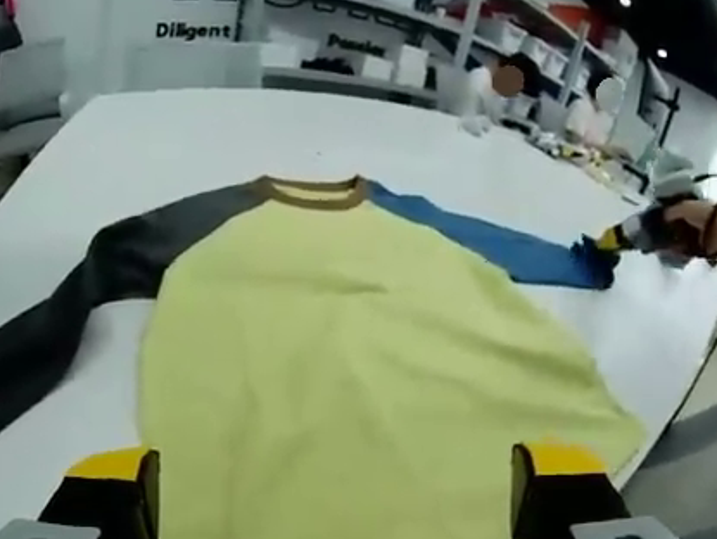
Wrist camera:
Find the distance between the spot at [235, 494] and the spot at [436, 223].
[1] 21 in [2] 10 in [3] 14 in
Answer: [3]
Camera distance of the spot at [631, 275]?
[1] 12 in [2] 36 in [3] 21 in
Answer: [3]
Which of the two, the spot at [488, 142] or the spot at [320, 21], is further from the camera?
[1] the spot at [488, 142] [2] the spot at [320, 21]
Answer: [2]
